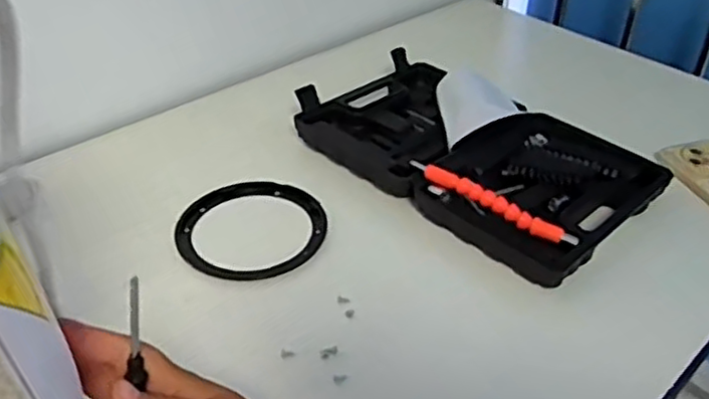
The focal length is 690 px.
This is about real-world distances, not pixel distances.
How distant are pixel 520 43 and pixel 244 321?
0.796 m

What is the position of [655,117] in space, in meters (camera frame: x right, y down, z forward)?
(0.459, -0.126, 1.033)

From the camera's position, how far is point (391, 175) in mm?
674

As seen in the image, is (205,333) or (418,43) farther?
(418,43)

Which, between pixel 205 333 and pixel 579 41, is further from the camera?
pixel 579 41

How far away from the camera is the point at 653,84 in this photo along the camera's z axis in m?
0.992

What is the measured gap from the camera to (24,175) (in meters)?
0.685

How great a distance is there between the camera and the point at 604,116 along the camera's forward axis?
44.39 inches

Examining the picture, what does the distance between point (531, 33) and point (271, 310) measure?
2.500 ft

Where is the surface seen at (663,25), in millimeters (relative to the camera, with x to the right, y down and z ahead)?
(510, -287, 1114)

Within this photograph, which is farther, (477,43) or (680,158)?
(477,43)

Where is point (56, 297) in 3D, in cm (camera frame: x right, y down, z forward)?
(-23.4, 7.7, 56.3)

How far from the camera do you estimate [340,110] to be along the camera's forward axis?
773mm

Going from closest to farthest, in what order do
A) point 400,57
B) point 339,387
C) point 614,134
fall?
point 339,387
point 400,57
point 614,134

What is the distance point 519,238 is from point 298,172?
0.254 m

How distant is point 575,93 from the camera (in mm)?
1145

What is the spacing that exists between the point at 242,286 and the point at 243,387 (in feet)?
0.332

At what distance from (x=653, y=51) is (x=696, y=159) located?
19.53 inches

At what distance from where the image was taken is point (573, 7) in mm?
1189

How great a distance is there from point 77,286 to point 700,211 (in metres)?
0.582

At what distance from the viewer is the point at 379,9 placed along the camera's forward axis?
1.355 m

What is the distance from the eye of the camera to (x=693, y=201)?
683 millimetres

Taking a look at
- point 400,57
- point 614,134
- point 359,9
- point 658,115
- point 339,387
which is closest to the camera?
point 339,387
